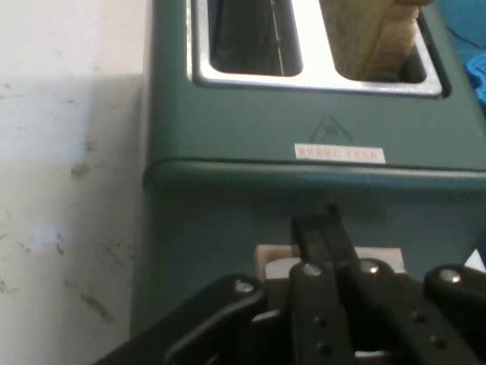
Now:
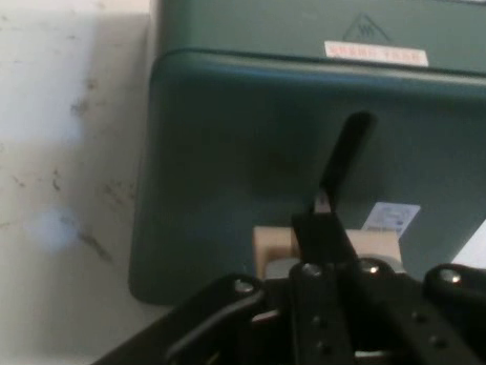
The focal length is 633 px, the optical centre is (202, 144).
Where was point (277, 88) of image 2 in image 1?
[254, 189]
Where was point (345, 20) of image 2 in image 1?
[313, 122]
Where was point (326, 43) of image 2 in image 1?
[296, 146]
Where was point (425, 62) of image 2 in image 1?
[382, 159]
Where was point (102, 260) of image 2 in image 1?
[104, 321]
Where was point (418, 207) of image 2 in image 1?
hidden
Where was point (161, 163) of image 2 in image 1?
[155, 250]
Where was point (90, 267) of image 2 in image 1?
[94, 328]
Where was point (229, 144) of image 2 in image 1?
[215, 233]
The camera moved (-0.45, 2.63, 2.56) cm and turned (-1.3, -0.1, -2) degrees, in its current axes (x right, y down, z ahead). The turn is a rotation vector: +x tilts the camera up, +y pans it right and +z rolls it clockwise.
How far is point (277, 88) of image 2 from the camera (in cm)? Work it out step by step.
Same point in image 1: (254, 189)
Lens distortion: small
Corrected for the turn = (254, 189) rotated by (1.3, 0.1, 2) degrees = (254, 176)
Shift in y = 176 - 88 = 88 px
Pixels from centre = 176 - 144 = 32 px
Depth = (focal length * move down - pixels from centre * move ahead) / shift = (633 * 2.63 - 32 * 2.56) / 88 = (1664.79 - 81.92) / 88 = 1582.87 / 88 = 18.0 cm
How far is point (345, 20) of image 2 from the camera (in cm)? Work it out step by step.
Same point in image 1: (313, 122)
Lens distortion: small
Corrected for the turn = (313, 122) rotated by (1.3, 0.1, 2) degrees = (315, 112)
Shift in y = 112 - 20 = 92 px
Pixels from centre = 112 - 144 = -32 px
Depth = (focal length * move down - pixels from centre * move ahead) / shift = (633 * 2.63 - (-32) * 2.56) / 92 = (1664.79 - (-81.92)) / 92 = 1746.71 / 92 = 19.0 cm
